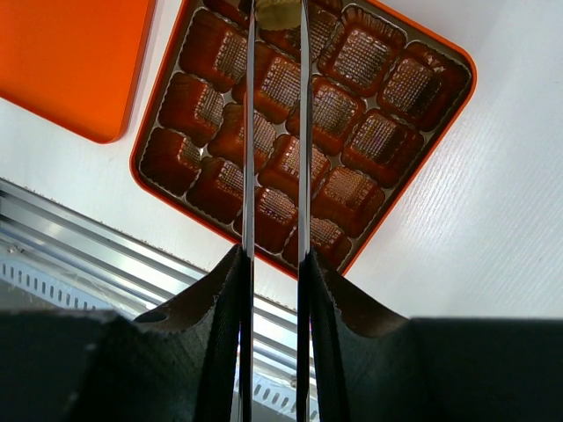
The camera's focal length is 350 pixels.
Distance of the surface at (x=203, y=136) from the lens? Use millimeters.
260 millimeters.
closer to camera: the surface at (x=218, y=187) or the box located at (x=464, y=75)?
The box located at (x=464, y=75).
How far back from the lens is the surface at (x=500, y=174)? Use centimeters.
25.6 centimeters.
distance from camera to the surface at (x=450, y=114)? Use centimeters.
20.2 centimeters.
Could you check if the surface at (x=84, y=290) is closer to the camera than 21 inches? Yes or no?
Yes.
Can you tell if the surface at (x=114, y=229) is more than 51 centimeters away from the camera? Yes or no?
No.
